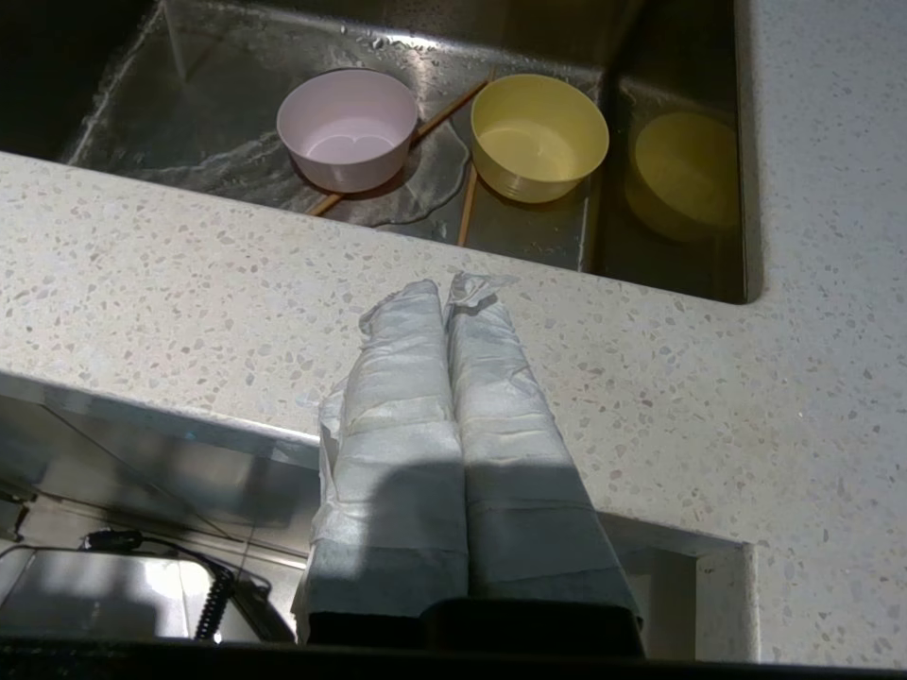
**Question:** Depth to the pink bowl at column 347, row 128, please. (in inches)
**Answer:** Measured from the camera, the pink bowl at column 347, row 128 is 21.9 inches away.

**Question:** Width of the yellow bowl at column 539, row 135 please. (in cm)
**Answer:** The yellow bowl at column 539, row 135 is roughly 11.9 centimetres across.

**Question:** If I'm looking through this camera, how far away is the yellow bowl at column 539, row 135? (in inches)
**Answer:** The distance from the camera to the yellow bowl at column 539, row 135 is 21.9 inches.

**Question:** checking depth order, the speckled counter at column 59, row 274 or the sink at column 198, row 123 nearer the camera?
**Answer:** Measured from the camera, the closer of the speckled counter at column 59, row 274 and the sink at column 198, row 123 is the speckled counter.

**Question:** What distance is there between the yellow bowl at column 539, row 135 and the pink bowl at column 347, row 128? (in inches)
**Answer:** The distance from the yellow bowl at column 539, row 135 to the pink bowl at column 347, row 128 is 6.9 inches.

